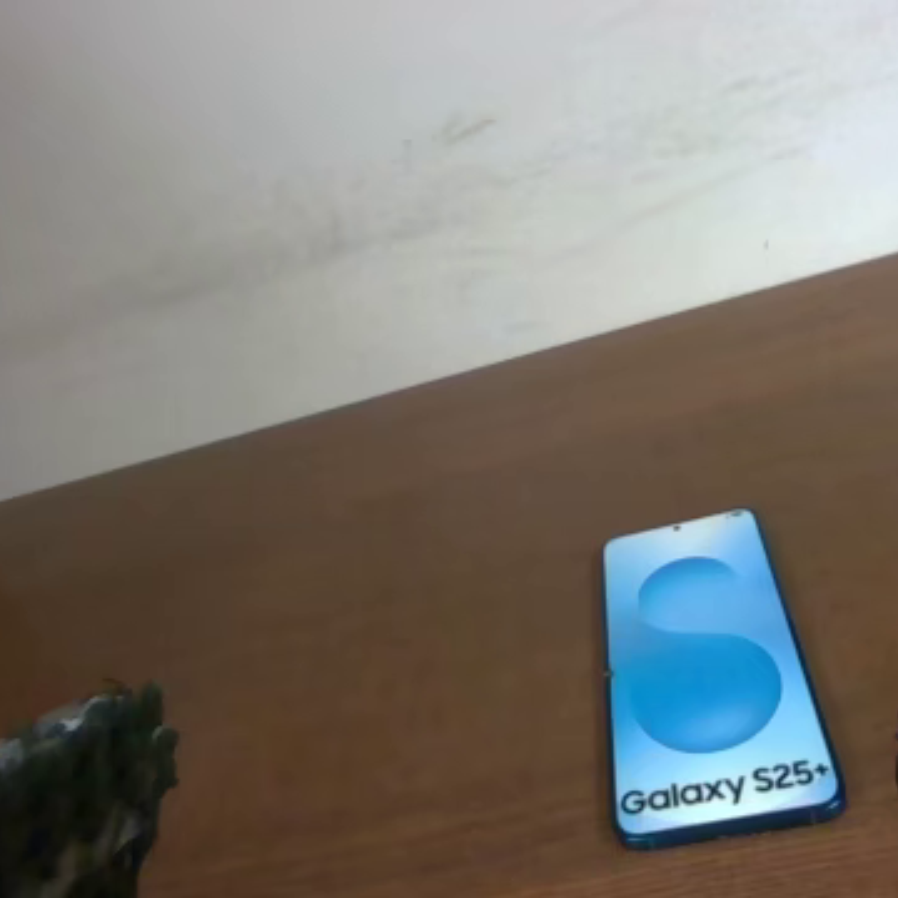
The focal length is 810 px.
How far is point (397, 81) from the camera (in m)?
0.536
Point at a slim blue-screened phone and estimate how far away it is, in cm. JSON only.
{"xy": [727, 764], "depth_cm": 27.3}
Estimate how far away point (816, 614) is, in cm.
32.6
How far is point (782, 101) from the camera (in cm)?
54.5
